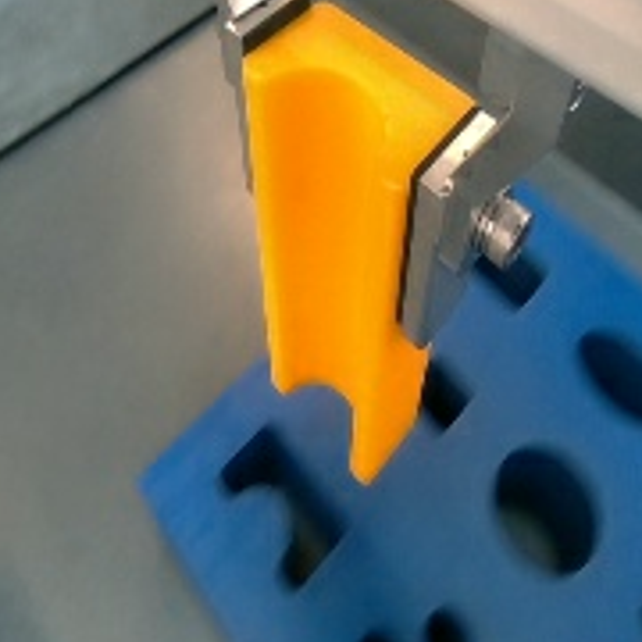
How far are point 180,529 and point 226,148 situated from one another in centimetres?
23.2

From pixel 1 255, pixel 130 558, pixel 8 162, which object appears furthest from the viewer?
pixel 8 162

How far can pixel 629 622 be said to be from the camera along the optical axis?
20.1 cm

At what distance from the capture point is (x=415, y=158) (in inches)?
4.51

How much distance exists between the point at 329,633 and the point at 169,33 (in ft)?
1.235

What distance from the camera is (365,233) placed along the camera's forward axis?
0.128 meters

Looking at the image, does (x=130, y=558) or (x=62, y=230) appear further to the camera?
(x=62, y=230)

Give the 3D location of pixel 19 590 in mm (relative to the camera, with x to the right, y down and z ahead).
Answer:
(-142, 95, 256)

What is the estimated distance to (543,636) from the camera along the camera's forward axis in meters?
0.199

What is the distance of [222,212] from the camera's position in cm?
36.5

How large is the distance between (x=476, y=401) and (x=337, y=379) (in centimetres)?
8.4

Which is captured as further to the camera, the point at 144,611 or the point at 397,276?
the point at 144,611

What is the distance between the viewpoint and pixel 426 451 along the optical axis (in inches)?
9.18

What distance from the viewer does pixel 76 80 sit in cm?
41.2

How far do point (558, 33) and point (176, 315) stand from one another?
0.924 feet

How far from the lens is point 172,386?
0.306 meters

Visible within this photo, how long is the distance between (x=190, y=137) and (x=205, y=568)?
0.257 m

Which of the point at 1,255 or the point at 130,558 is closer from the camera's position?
the point at 130,558

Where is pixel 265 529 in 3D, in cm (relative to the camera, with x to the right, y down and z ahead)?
(-2.2, 6.2, 21.9)

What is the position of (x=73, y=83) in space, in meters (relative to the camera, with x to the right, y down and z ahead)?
(-0.182, -0.131, 0.410)

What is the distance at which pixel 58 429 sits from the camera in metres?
0.294

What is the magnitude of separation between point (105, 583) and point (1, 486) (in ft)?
0.235

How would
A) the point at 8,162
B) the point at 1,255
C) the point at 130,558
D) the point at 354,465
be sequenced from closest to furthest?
the point at 354,465 < the point at 130,558 < the point at 1,255 < the point at 8,162
